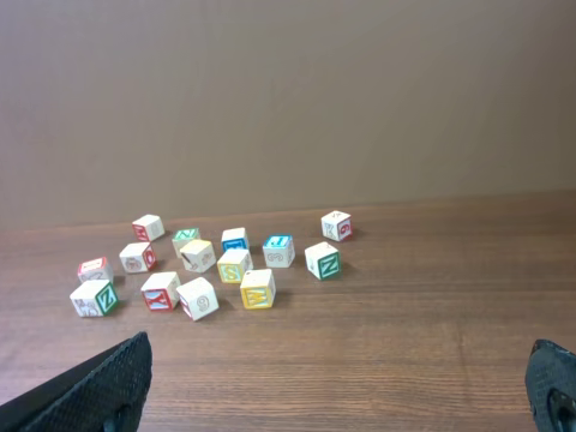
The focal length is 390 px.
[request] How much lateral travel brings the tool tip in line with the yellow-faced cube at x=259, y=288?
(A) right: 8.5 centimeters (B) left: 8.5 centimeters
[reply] B
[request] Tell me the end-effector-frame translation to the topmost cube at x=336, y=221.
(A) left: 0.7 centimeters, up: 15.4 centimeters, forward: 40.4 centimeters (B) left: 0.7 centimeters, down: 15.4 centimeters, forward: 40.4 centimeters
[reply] B
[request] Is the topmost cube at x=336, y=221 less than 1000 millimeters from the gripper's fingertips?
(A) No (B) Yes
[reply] B
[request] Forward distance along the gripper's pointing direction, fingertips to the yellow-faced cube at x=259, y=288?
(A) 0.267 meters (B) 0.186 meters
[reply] A
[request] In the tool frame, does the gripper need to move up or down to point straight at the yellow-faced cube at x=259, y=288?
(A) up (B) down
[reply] B
